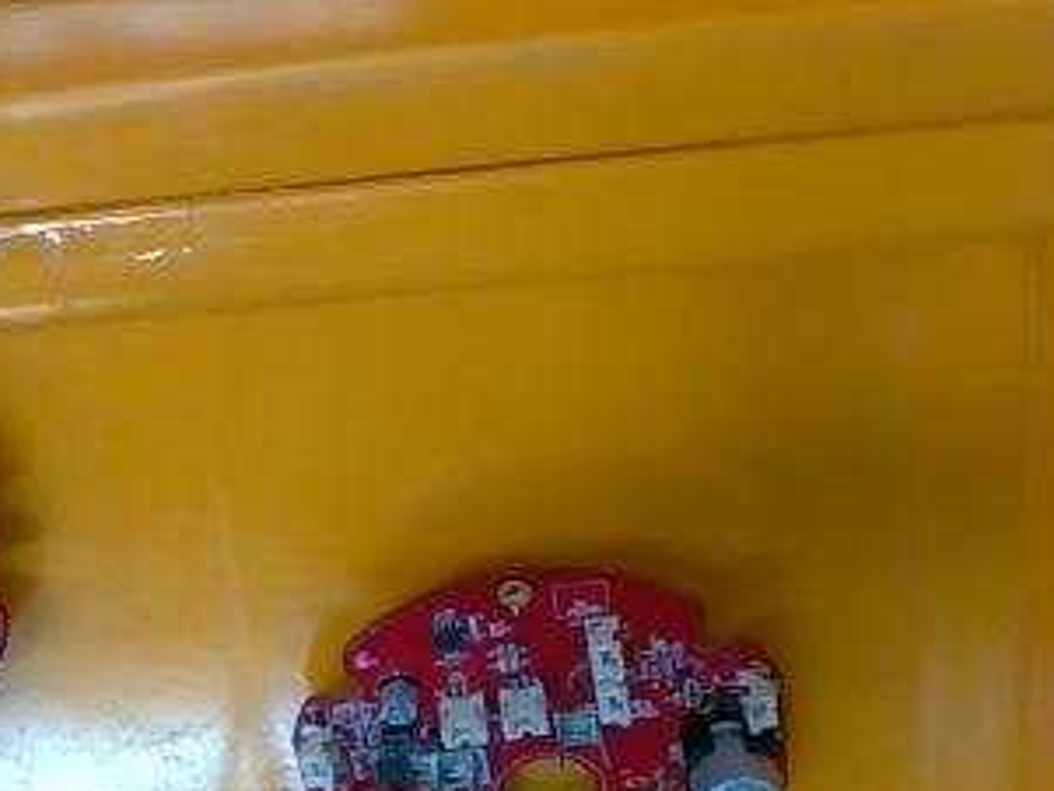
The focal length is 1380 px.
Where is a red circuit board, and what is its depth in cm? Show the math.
Position in the image: (621, 684)
Endpoints: (300, 758), (778, 730)
Span in pixels = sqrt((778 - 300)^2 + (758 - 730)^2) = 479 px
Physical span ≈ 8.8 cm
Depth = focal length * physical span / span in pixels = 1380 * 8.8 / 479 = 25.4 cm
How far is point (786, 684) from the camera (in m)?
0.266
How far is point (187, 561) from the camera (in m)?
0.256
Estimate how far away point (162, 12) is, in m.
0.204
